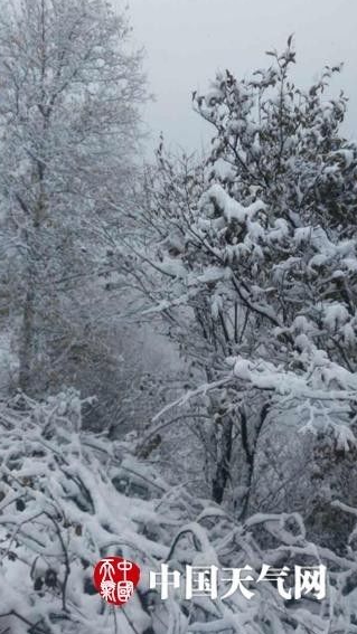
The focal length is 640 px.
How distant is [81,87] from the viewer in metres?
11.3

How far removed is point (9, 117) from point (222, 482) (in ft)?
23.8

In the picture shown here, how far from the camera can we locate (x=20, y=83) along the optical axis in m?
10.8

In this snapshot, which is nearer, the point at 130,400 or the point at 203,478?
the point at 130,400

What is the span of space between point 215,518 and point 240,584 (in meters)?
2.88

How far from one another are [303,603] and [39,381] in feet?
25.2

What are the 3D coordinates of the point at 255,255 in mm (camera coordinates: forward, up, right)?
(5292, 507, 636)

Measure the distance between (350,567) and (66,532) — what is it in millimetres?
2503

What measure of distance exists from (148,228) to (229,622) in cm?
561

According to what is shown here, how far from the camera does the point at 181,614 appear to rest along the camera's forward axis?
268cm

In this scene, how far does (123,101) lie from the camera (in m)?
11.7

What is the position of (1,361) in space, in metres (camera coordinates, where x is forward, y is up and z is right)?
(12.07, -0.84, -3.31)

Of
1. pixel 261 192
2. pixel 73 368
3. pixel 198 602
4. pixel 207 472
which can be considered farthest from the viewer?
pixel 73 368

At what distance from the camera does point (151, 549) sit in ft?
10.6

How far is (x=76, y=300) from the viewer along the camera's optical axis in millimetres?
11589

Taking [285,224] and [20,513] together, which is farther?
[285,224]

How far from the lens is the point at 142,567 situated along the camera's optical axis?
3.11 metres

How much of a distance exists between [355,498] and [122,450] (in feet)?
8.89

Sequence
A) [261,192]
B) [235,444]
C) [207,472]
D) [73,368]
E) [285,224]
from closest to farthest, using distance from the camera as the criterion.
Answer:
[285,224] → [261,192] → [207,472] → [235,444] → [73,368]

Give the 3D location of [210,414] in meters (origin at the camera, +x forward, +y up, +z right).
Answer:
(6.78, -1.03, 0.34)

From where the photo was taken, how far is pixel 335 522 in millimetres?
6395

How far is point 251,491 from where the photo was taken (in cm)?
807

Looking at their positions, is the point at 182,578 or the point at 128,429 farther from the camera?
the point at 128,429
